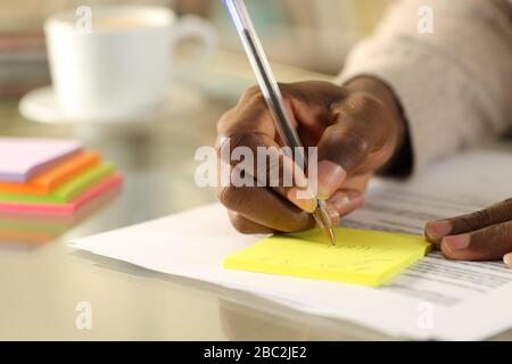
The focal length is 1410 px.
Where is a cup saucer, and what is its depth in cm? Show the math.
Pixel: (159, 113)
Edge pixels: (21, 110), (200, 104)
Apparent size = sqrt((200 - 21)**2 + (110 - 104)**2) = 179 px
Actual size ~ 13.9 cm
Depth = focal length * actual size / apparent size = 1410 * 13.9 / 179 = 109.5 cm
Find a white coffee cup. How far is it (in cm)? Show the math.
Pixel: (117, 58)
Edge pixels: (54, 79), (213, 31)
Apparent size = sqrt((213 - 54)**2 + (79 - 31)**2) = 166 px
Actual size ~ 12.6 cm
Depth = focal length * actual size / apparent size = 1410 * 12.6 / 166 = 107.0 cm
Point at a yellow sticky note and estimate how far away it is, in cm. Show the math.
Pixel: (333, 259)
Edge pixels: (224, 259), (427, 250)
Apparent size = sqrt((427 - 224)**2 + (259 - 250)**2) = 203 px
Actual size ~ 10.4 cm
Depth = focal length * actual size / apparent size = 1410 * 10.4 / 203 = 72.2 cm
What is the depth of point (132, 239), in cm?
77.4
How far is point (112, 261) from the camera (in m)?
0.747
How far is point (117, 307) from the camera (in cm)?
69.1
